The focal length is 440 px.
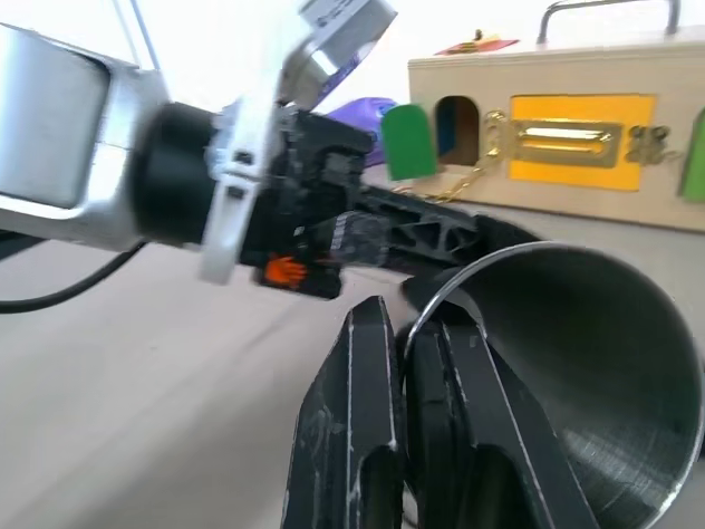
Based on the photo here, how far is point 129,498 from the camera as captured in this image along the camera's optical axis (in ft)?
0.671

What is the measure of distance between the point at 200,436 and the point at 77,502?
0.061 meters

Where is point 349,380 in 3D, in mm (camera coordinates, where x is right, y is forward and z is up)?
(0, 65, -17)

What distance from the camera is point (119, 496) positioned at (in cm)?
20.6

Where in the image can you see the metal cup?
(566,365)

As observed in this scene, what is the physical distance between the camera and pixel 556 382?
0.115 m

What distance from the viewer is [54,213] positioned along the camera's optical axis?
125mm

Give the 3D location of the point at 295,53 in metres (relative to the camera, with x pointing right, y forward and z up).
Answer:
(-0.017, 0.132, 0.064)

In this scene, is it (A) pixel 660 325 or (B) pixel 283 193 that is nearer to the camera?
(A) pixel 660 325

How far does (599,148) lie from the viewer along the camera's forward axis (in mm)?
349

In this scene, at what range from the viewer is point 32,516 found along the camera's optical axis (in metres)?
0.204

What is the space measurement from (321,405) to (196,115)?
11.8 centimetres

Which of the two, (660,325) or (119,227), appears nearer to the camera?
(660,325)

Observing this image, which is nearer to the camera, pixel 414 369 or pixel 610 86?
pixel 414 369

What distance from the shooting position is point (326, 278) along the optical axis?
0.160m

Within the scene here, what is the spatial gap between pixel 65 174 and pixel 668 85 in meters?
0.364

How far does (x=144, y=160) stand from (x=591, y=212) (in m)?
0.355

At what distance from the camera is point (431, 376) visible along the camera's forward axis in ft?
0.227
